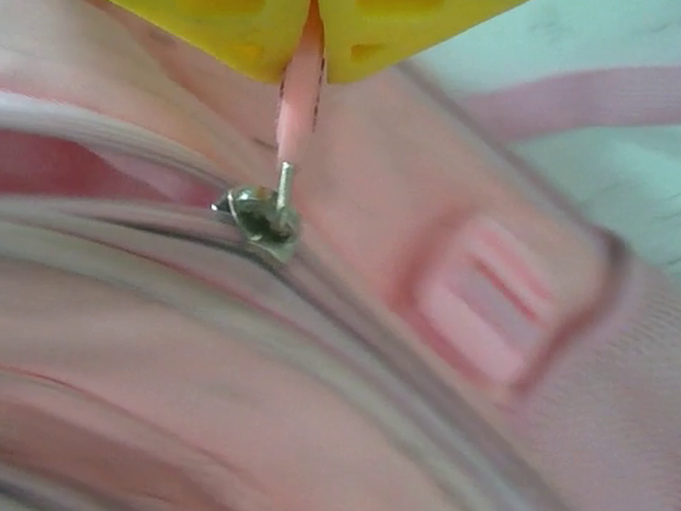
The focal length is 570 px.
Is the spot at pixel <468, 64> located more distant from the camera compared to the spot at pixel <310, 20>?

yes

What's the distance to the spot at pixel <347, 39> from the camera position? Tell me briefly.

Approximately 7.5 centimeters.

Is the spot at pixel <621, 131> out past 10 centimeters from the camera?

yes

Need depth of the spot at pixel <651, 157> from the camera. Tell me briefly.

It's roughly 20.3 centimeters from the lens.

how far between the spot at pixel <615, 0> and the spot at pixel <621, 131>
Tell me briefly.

Best guess: 4.5 centimeters.

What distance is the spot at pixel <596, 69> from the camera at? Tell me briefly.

Around 19.3 centimeters.

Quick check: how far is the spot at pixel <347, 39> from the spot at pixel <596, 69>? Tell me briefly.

Around 15.2 centimeters, point to point.

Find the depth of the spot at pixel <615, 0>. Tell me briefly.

Close to 18.2 centimeters.

